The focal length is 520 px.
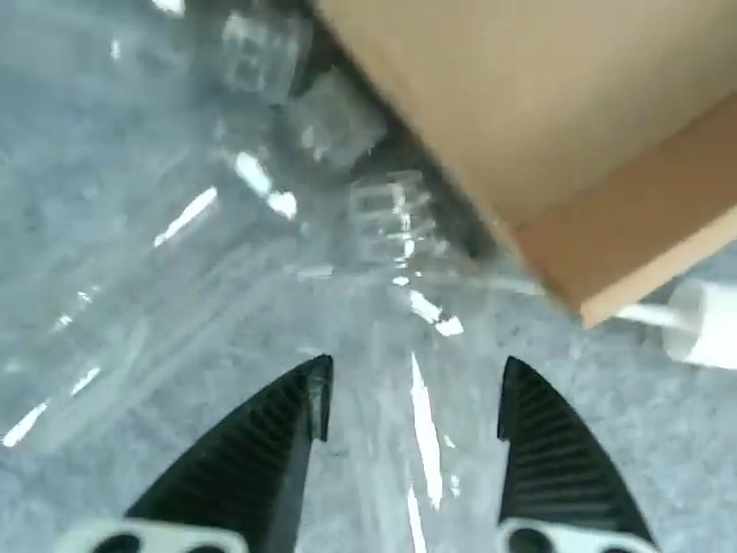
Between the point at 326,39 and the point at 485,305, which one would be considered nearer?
the point at 326,39

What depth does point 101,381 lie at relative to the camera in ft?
0.503

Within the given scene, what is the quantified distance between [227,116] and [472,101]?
6.1 cm

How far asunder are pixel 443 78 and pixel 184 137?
66 mm

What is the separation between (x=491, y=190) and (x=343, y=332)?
57mm

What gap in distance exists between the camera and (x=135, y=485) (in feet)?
0.545

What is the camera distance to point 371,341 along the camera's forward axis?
15.1 cm

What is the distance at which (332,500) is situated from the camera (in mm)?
170

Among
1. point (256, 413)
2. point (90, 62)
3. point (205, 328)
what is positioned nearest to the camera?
point (256, 413)

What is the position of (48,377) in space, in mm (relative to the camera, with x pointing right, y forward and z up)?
(-97, 152, -29)

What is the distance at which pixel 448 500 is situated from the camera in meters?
0.170

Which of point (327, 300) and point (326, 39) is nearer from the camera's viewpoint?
point (326, 39)

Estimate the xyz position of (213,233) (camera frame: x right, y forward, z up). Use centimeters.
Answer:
(-4.5, 14.0, 1.2)

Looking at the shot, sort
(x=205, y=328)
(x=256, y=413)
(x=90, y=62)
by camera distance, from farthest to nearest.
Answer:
1. (x=205, y=328)
2. (x=90, y=62)
3. (x=256, y=413)

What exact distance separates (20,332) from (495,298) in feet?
0.444

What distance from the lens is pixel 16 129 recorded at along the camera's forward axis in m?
0.130

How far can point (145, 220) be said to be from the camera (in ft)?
0.453

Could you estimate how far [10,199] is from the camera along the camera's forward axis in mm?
136

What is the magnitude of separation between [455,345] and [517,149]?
2.25 inches

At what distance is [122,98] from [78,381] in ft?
0.271

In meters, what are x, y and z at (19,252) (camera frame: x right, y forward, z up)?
(-0.098, 0.140, 0.007)

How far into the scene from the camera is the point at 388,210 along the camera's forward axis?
13.9cm
